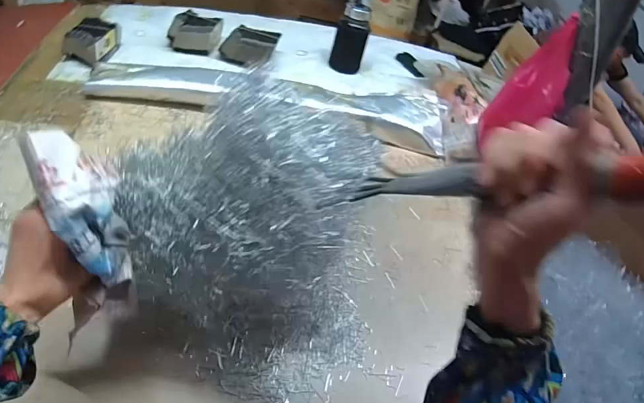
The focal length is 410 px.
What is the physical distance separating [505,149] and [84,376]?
1.589 feet

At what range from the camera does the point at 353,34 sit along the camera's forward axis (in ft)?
3.042

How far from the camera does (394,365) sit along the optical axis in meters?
0.520

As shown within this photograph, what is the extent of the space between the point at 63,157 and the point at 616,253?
0.994 meters

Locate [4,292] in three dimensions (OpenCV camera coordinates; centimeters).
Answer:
(-24.4, 6.9, 24.2)

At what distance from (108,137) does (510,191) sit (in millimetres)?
669

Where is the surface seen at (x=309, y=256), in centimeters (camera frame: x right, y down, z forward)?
(-1.8, 7.8, 58.5)

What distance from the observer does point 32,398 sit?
35.2 cm

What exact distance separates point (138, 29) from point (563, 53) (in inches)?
37.57

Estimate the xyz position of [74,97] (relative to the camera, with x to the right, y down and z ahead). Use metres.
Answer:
(-0.493, -0.222, 0.702)

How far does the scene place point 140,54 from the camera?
2.709 ft

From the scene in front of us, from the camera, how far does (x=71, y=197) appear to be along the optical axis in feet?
0.838

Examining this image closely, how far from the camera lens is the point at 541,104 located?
1.992 ft

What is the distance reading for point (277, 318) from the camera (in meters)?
0.515

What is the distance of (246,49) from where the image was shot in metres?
0.859

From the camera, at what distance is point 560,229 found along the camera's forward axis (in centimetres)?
20.0
